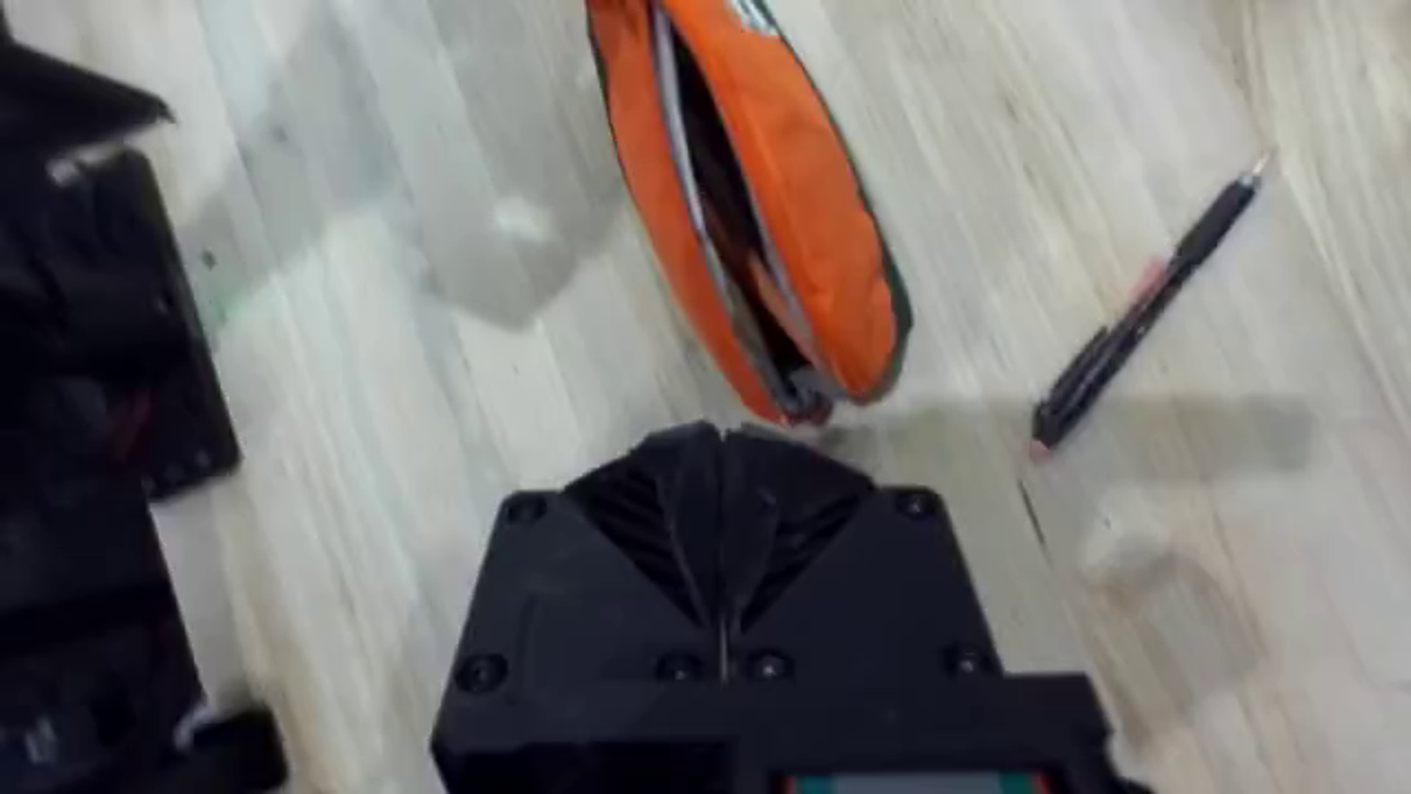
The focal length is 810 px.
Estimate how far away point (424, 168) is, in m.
0.42
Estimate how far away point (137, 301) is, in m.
0.43
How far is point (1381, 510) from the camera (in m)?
0.31
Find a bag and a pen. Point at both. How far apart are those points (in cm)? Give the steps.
Bag: pixel (733, 153), depth ≈ 29.9 cm
Pen: pixel (1070, 398), depth ≈ 33.1 cm
Offset in the image plane ≈ 16.6 cm
Depth offset = 33.1 − 29.9 = 3.2 cm
Total distance = √(offset in the image plane² + depth offset²) = √(16.6² + 3.2²) = 16.9 cm
